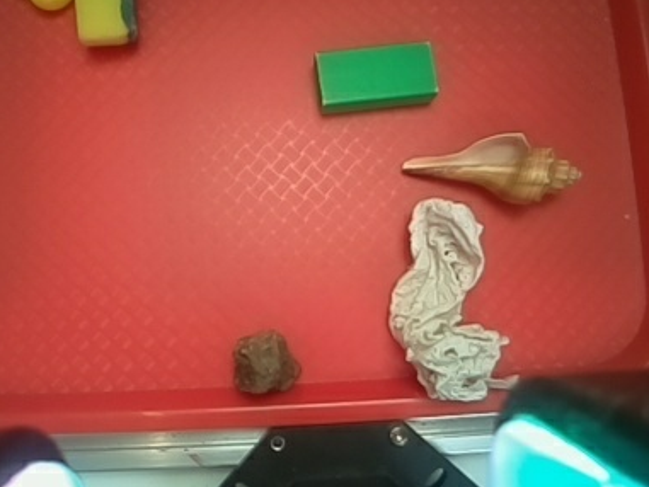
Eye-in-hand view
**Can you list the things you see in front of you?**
I see a green block, a spiral seashell, a crumpled whitish piece of material, a brown rock-like lump and part of a yellow object on a red tray.

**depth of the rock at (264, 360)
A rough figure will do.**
The z-distance from the camera to the rock at (264, 360) is 263 millimetres.

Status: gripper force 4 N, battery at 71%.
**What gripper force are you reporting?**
My gripper force is reported as 4 N.

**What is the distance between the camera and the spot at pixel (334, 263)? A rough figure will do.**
The camera is separated from the spot at pixel (334, 263) by 301 millimetres.

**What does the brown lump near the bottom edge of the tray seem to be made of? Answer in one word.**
Stone

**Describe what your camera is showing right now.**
My camera is looking down at a red tray with a few small, scattered objects on it, with parts of my gripper visible along the bottom edge.

